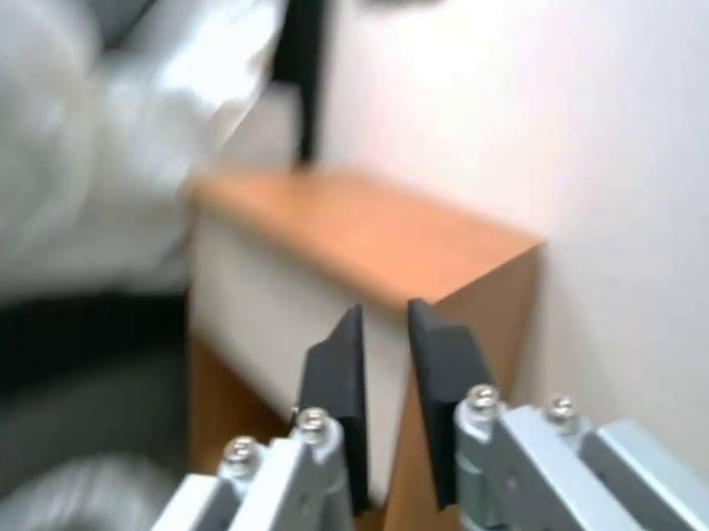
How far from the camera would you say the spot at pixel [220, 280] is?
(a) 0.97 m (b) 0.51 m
b

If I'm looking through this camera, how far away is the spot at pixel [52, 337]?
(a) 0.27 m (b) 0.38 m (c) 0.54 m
c

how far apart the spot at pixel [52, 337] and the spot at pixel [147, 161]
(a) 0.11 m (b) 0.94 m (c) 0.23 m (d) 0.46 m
c

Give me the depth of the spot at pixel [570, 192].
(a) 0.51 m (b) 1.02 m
a

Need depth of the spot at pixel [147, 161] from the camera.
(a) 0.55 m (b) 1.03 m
a

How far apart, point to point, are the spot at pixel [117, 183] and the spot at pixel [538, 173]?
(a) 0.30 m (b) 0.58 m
b

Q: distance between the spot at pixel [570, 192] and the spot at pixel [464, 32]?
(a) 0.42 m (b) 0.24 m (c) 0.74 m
b

